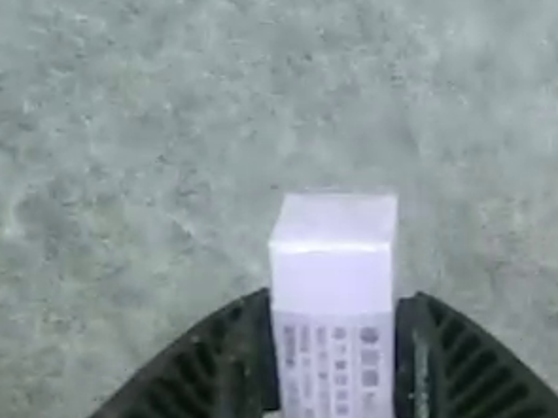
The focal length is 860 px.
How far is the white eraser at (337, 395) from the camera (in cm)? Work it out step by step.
Actual size ≈ 1.7 cm
Edge pixels: (280, 395), (391, 396)
Size in the image = √((391 − 280)² + (396 − 395)²) = 111 px
Distance = focal length × actual size / size in the image = 860 × 1.7 / 111 = 13.2 cm
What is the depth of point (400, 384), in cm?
13.4
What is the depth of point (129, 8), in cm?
16.4
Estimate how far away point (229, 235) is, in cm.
18.2
